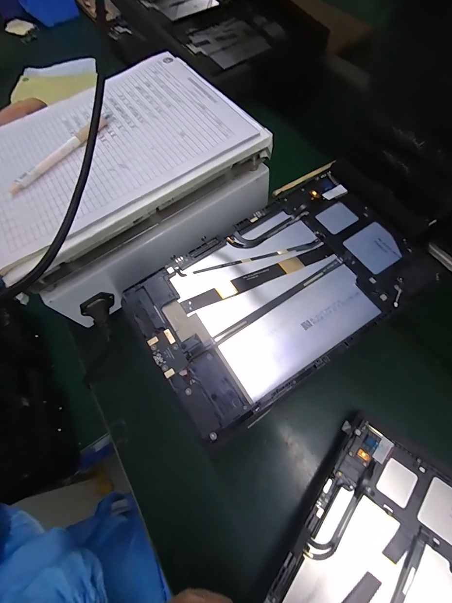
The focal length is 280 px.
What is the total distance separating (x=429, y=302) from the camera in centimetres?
34.8

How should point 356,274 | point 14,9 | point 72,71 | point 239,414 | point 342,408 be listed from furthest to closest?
point 14,9, point 72,71, point 342,408, point 356,274, point 239,414

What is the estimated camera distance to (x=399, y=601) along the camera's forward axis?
0.736ft

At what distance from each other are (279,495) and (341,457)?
80 mm

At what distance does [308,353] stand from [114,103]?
1.205 ft

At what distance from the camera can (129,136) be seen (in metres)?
0.311

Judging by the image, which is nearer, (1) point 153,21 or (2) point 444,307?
(2) point 444,307

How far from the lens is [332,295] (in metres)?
0.234

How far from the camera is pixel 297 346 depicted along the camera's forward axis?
0.722ft

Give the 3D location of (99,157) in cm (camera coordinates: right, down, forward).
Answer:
(-13.8, -15.7, 30.2)

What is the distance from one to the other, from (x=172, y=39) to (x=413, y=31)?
1.665ft

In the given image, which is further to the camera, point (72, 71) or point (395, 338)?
point (72, 71)

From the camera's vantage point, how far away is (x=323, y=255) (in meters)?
0.251

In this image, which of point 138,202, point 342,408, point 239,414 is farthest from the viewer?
point 342,408

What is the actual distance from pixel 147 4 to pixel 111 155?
0.584 meters

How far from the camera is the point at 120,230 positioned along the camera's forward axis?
0.901 feet

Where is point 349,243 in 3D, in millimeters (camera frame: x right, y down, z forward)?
(113, -53, 252)

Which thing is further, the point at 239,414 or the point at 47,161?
the point at 47,161

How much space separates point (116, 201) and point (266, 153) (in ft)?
0.572

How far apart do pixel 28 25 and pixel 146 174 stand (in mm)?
970

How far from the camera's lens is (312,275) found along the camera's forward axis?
0.799 feet

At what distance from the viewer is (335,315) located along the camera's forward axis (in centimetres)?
22.7

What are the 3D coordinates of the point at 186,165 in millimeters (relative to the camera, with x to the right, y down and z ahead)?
(-40, -137, 280)
